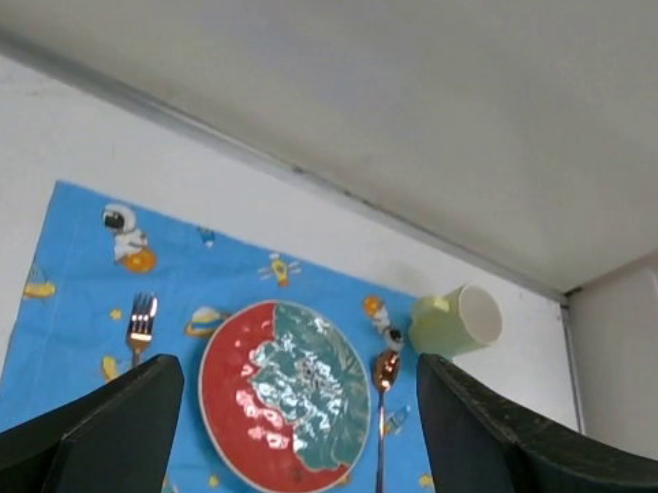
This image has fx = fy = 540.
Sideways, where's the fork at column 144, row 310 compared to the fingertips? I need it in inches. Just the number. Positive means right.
-6.7
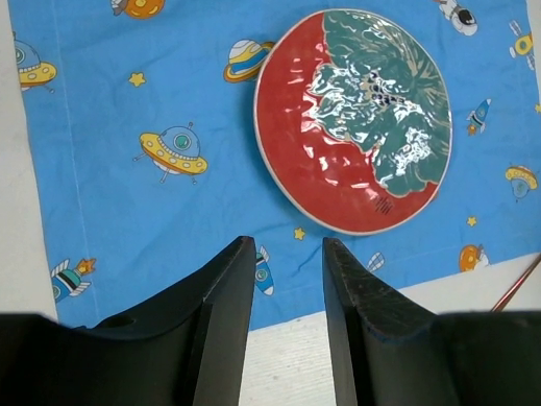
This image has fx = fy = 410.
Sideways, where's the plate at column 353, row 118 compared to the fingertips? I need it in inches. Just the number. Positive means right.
+2.3
